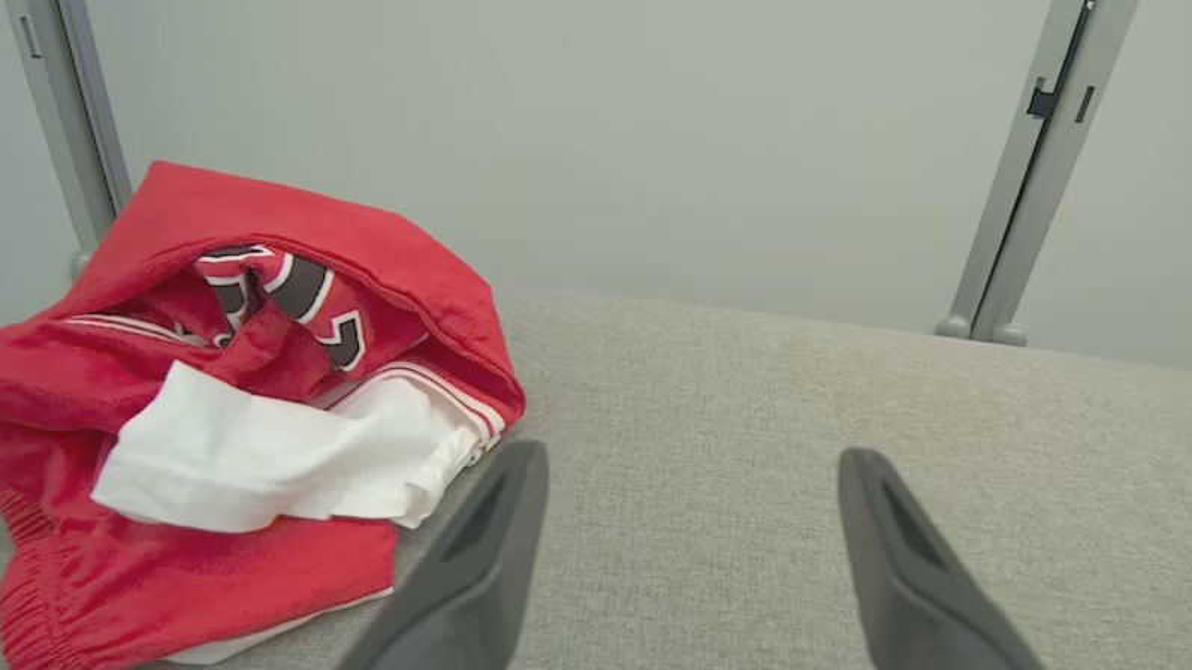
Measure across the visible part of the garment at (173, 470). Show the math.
True size ≈ 19.6 cm
Edges: (1, 636), (423, 230)
Size in the image = √((423 - 1)² + (636 - 230)²) = 586 px
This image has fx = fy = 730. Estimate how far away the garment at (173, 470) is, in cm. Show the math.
Distance = focal length × true size / size in the image = 730 × 19.6 / 586 = 24.4 cm
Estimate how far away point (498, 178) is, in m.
0.797
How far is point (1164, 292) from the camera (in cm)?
81.1
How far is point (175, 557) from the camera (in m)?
0.226
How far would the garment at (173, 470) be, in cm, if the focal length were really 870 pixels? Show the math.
Distance = focal length × true size / size in the image = 870 × 19.6 / 586 = 29.1 cm
